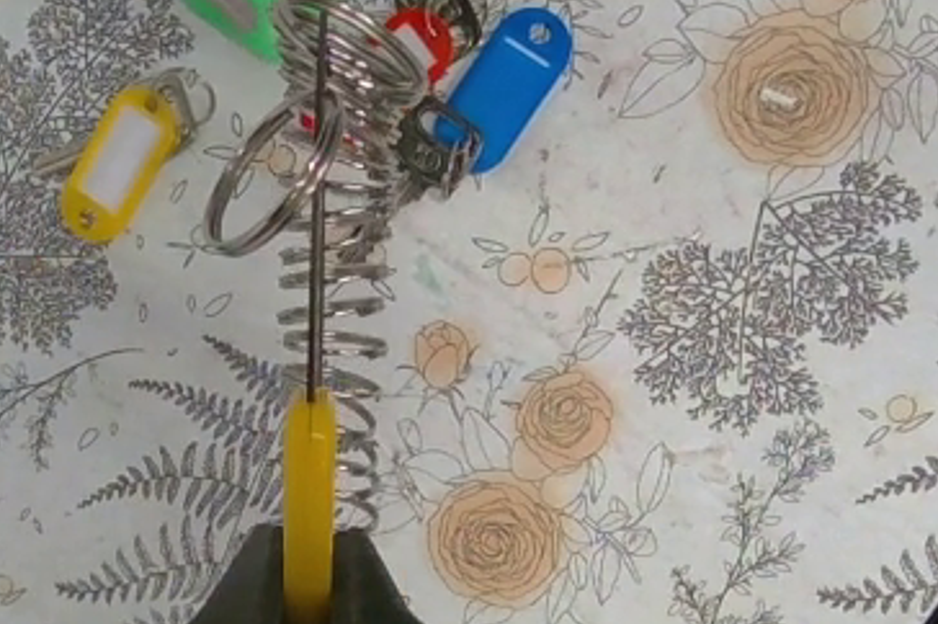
Query: Which of the blue tag at 521,58 or the yellow-tagged key at 137,135 would come nearer the other if slid rightward in the camera's view?
Result: the yellow-tagged key
Query: If you stuck a marker halfway between the yellow-tagged key at 137,135 and the blue tag at 521,58, which side of the marker would the blue tag at 521,58 be on, left or right?
Result: right
